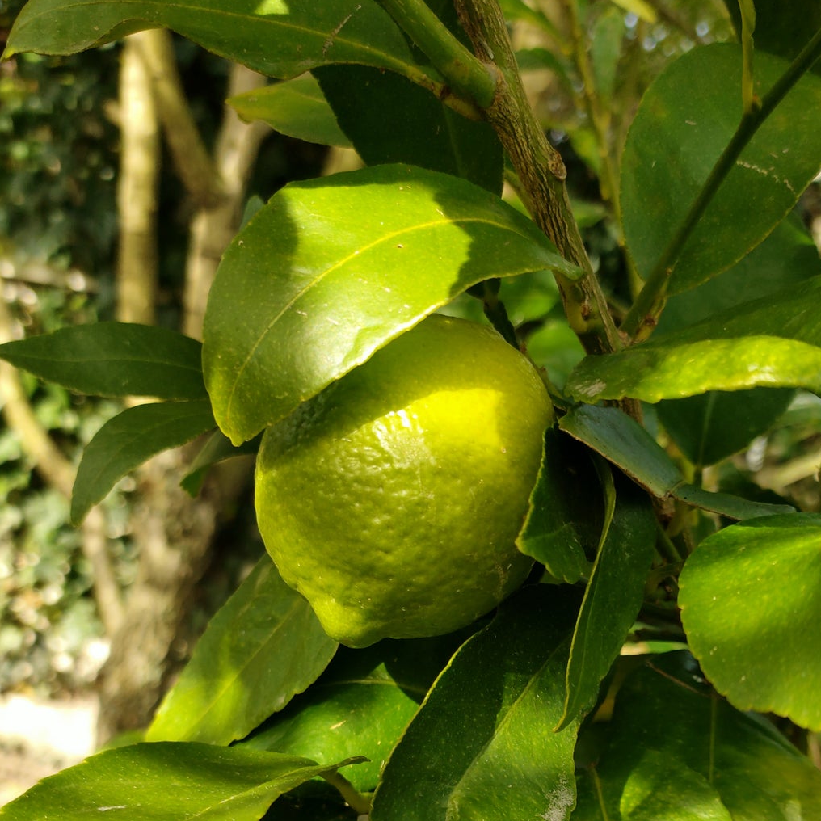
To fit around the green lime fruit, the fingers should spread 6 centimetres.
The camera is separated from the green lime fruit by 26 centimetres.
